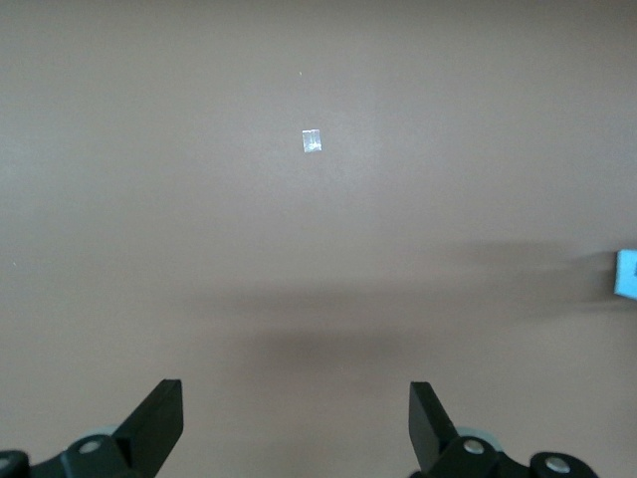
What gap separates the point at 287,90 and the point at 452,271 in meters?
0.35

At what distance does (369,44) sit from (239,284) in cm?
38.2

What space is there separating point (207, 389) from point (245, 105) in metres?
0.42

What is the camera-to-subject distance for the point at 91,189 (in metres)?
0.56

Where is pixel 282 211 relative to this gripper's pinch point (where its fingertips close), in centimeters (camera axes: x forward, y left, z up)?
(38.9, 4.6, 10.8)

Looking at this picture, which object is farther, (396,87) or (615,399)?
(615,399)

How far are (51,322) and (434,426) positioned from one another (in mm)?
648

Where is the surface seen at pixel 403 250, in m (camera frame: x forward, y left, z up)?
(0.555, -0.118, -0.010)

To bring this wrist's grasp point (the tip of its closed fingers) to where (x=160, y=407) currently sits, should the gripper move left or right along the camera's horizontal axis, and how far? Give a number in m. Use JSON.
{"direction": "left", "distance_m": 0.044}

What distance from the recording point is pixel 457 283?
1.830 ft

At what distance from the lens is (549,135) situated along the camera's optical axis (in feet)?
1.74

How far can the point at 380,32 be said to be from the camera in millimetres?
520

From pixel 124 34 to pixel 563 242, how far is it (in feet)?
2.24

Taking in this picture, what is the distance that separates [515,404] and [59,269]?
0.71 meters

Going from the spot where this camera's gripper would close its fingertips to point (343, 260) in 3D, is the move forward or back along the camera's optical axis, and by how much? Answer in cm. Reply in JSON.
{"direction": "forward", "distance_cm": 39.4}

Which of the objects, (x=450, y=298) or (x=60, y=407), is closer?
(x=450, y=298)

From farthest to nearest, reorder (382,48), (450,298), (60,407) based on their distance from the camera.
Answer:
(60,407)
(450,298)
(382,48)

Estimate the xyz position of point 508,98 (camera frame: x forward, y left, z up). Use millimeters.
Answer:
(526, -256, 199)

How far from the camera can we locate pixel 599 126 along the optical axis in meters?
0.53

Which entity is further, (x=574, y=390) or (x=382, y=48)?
(x=574, y=390)

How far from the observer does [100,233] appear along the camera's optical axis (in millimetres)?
564

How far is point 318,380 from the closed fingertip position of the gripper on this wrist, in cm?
44.1

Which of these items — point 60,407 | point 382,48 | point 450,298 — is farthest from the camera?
point 60,407

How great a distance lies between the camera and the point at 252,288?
1.860 feet

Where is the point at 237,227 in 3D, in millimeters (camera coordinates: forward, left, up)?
(557, 122, 23)

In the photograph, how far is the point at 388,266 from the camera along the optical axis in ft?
1.83

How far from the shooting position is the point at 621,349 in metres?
0.56
